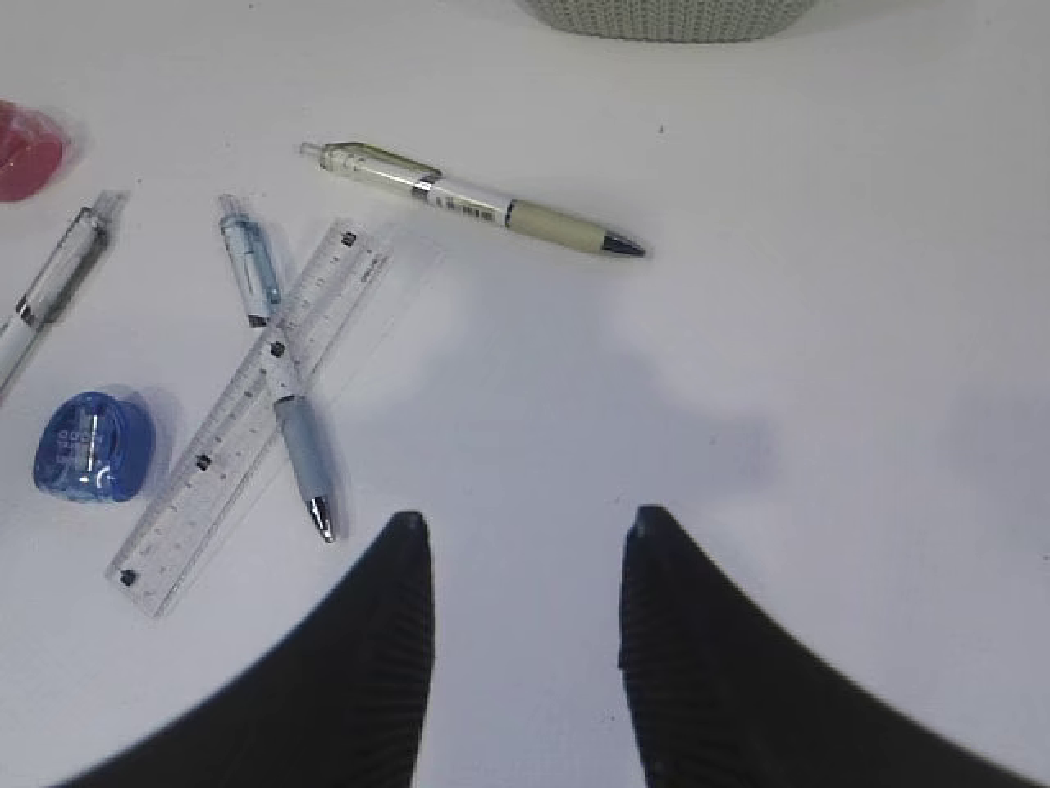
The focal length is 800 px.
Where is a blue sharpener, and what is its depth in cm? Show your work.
Location: (94, 445)
Endpoints: (87, 501), (104, 393)
Size in the image = sqrt((104 - 87)^2 + (501 - 393)^2) = 109 px
True size: about 4.0 cm
Depth = focal length * true size / size in the image = 800 * 4.0 / 109 = 29.4 cm
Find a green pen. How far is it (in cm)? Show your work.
Location: (474, 202)
Endpoints: (303, 143), (645, 257)
Size in the image = sqrt((645 - 303)^2 + (257 - 143)^2) = 360 px
True size: about 15.2 cm
Depth = focal length * true size / size in the image = 800 * 15.2 / 360 = 33.8 cm
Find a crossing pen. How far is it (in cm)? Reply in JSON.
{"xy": [278, 386], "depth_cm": 30.1}
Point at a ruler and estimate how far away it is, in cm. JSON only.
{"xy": [246, 417], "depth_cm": 30.6}
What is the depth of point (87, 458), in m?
0.30
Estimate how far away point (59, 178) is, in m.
0.35
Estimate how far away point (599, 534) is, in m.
0.28
